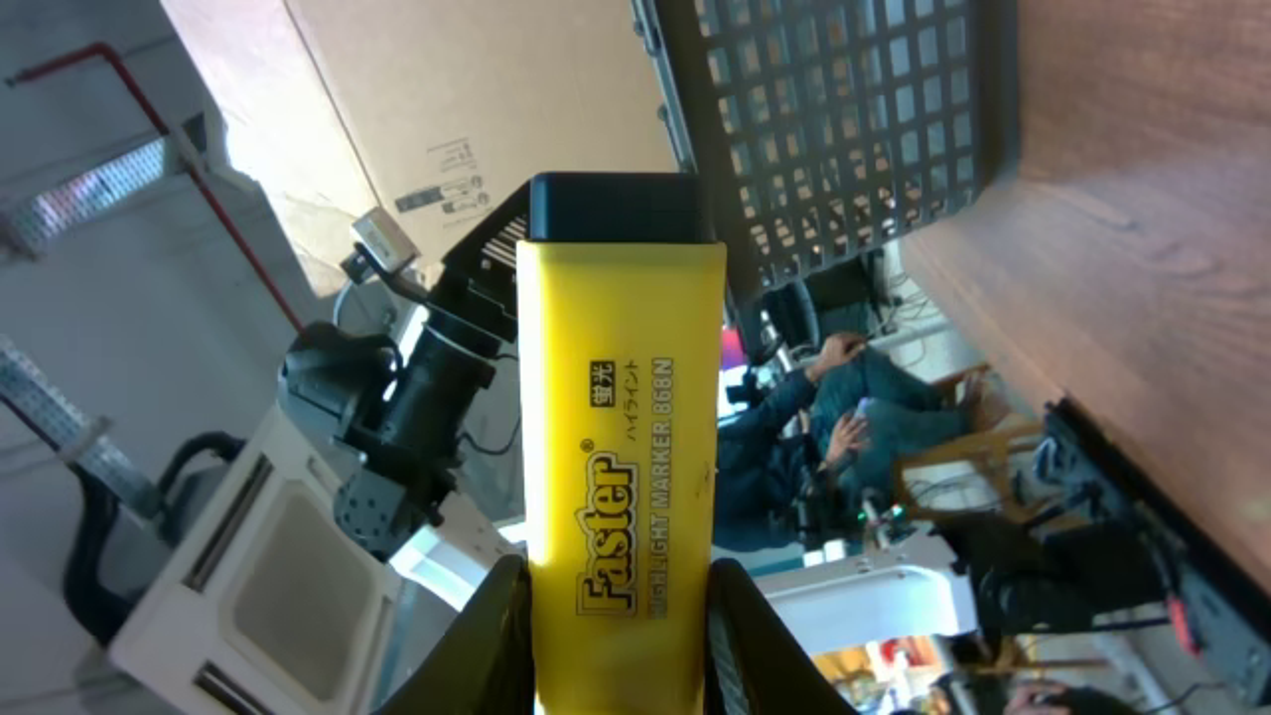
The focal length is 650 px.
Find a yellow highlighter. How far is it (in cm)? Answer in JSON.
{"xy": [620, 275], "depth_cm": 7.4}
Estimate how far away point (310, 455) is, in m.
2.351
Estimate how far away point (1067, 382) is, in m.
0.560
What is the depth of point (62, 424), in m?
1.656
